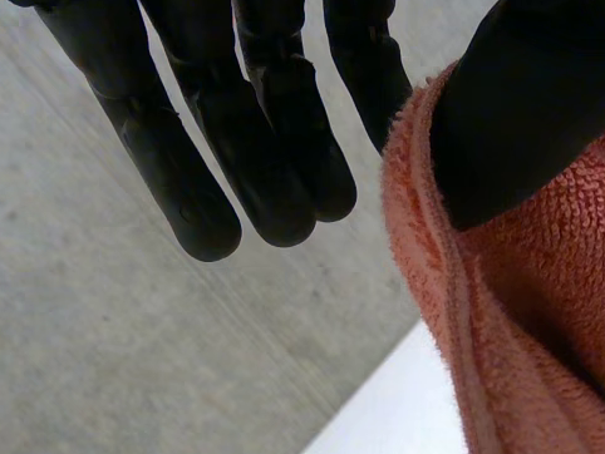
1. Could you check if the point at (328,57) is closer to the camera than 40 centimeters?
no
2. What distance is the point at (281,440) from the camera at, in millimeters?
~682 millimeters
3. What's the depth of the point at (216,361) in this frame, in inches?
~26.7 inches
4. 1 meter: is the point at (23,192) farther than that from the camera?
no
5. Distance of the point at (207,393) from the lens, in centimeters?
~66.5 centimeters
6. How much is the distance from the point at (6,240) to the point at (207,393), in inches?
~12.4 inches
